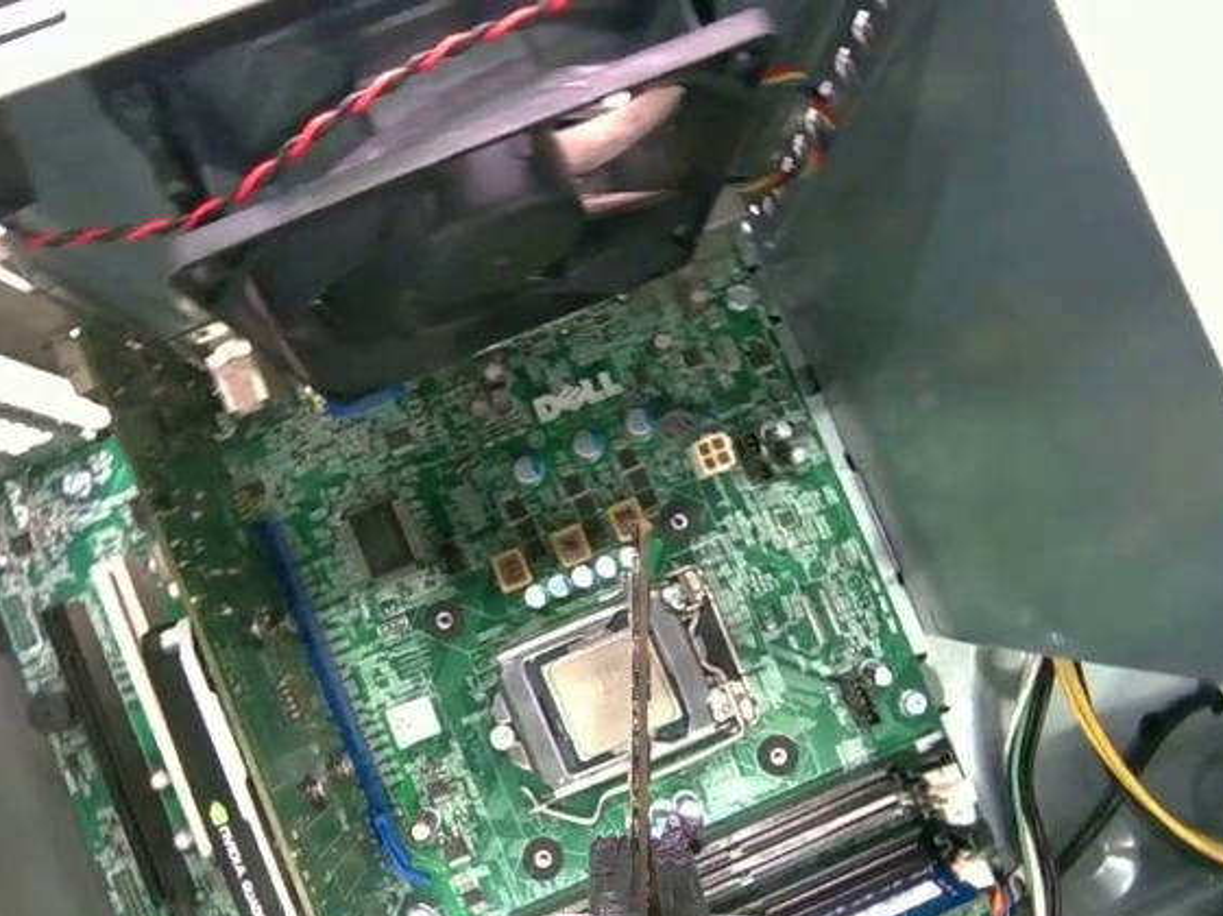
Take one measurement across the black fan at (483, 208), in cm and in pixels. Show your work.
Real span: about 9.1 cm
Opposite edges: (218, 315), (749, 103)
Span in pixels = sqrt((749 - 218)^2 + (315 - 103)^2) = 572 px
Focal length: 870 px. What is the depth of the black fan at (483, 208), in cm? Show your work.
Depth = focal length * real span / span in pixels = 870 * 9.1 / 572 = 13.8 cm
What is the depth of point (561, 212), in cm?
15.5
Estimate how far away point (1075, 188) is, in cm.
13.3
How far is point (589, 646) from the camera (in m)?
0.250
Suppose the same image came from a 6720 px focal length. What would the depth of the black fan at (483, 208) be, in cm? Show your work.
Depth = focal length * real span / span in pixels = 6720 * 9.1 / 572 = 106.9 cm
